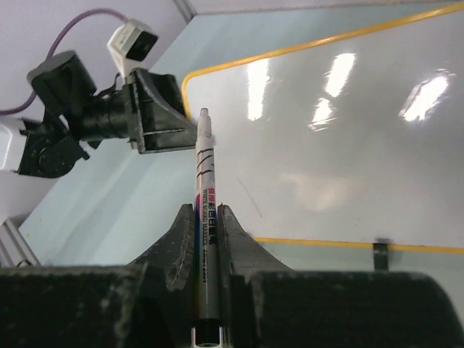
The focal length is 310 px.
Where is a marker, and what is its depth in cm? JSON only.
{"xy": [206, 239], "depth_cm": 9.7}
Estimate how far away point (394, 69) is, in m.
0.23
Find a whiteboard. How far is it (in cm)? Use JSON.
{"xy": [362, 116], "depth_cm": 25.3}
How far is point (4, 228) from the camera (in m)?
0.73
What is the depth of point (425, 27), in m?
0.21
